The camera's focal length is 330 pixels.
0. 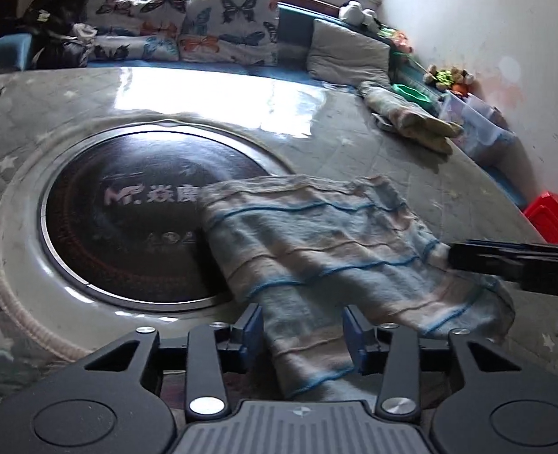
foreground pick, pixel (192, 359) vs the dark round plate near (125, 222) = Pixel (192, 359).
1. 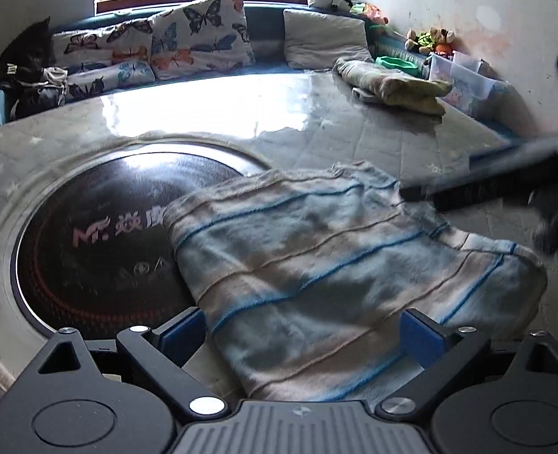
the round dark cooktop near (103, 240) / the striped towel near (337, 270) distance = 189 mm.
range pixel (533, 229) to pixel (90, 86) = 1751 mm.
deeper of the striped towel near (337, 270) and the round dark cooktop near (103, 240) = The round dark cooktop.
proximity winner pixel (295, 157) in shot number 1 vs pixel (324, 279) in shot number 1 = Pixel (324, 279) in shot number 1.
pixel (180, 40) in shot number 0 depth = 1534 mm.
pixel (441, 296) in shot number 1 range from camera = 178 mm.
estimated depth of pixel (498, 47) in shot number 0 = 1516 mm.
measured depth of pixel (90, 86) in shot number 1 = 1326 mm.
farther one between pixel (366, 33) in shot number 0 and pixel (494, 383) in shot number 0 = Pixel (366, 33) in shot number 0.
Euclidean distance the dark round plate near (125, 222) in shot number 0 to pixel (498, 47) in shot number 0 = 2278 mm.
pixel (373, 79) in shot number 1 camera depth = 495 mm.
